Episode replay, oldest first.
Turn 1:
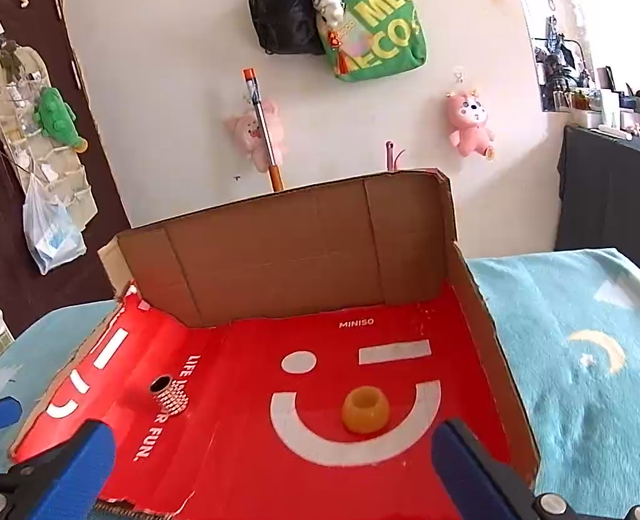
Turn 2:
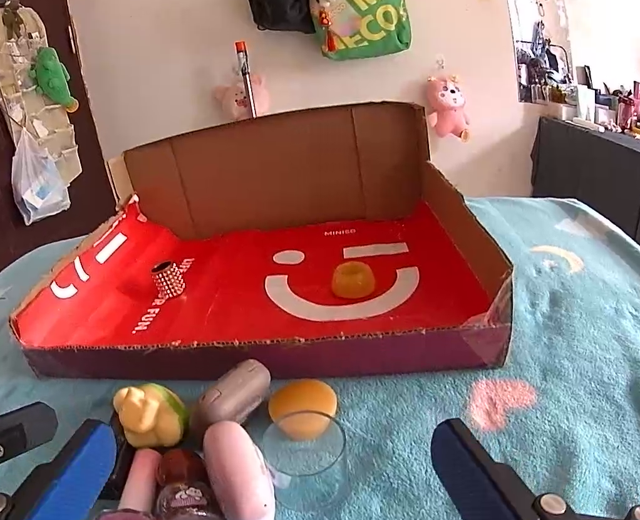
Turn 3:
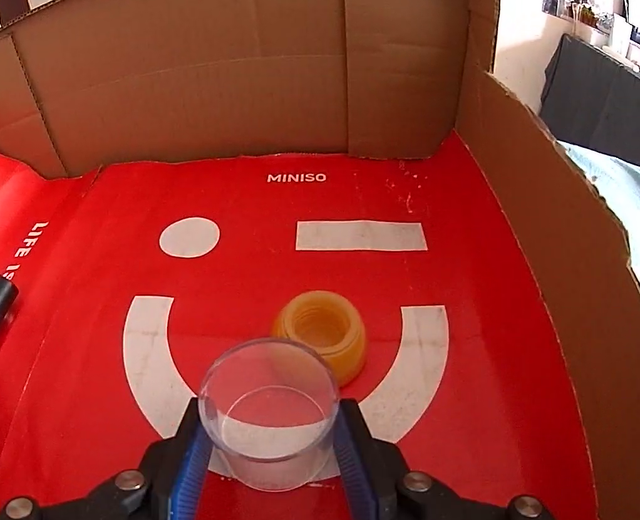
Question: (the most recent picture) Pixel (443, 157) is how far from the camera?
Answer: roughly 0.226 metres

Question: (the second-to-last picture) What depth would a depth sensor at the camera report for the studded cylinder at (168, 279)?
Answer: roughly 0.337 metres

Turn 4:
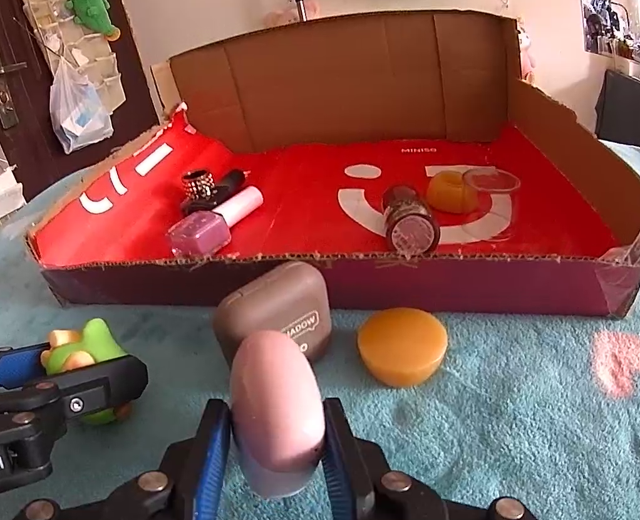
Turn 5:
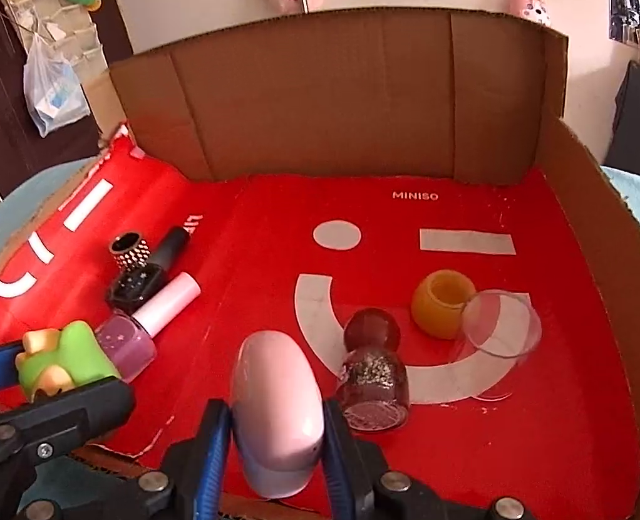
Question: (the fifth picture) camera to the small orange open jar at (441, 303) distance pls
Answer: roughly 0.180 metres

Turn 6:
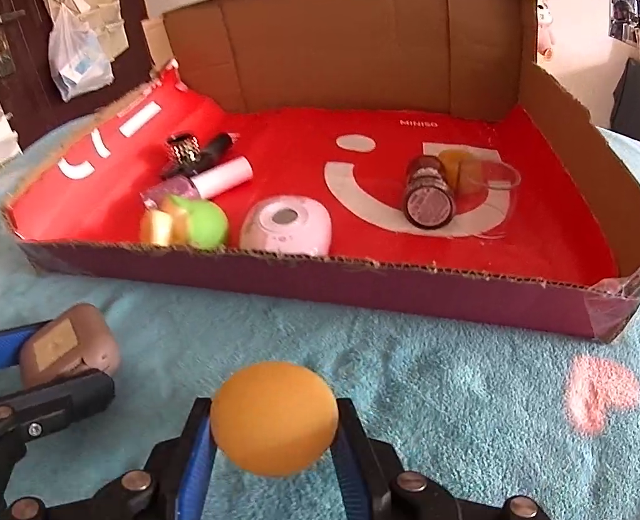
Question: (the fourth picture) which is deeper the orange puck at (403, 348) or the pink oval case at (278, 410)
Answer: the orange puck

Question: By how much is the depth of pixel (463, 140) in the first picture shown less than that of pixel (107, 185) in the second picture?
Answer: 0.232 metres

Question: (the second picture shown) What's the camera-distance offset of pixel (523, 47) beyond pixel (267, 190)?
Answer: roughly 0.783 metres

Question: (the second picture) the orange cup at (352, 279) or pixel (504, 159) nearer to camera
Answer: the orange cup at (352, 279)

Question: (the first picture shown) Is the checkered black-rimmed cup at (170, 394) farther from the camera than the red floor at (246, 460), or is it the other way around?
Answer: the checkered black-rimmed cup

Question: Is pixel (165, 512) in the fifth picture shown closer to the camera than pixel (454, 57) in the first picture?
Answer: yes

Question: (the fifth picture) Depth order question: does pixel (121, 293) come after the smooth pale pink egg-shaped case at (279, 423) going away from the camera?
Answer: yes

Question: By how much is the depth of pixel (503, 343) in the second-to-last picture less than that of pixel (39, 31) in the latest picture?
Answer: 0.600 metres

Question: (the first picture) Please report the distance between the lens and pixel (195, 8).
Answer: roughly 1.149 metres

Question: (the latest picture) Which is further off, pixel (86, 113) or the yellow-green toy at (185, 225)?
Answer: pixel (86, 113)

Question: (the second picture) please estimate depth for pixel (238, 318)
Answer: roughly 0.298 metres

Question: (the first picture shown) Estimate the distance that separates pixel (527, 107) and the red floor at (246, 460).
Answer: roughly 1.501 metres

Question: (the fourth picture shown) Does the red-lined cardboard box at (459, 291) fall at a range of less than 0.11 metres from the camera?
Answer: no

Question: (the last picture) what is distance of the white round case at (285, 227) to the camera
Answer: roughly 0.189 metres

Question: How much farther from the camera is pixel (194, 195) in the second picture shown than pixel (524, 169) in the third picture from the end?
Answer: 0.166 metres

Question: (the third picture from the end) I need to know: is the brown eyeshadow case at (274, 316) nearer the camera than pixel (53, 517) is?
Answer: no

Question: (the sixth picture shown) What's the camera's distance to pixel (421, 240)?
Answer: roughly 0.212 metres

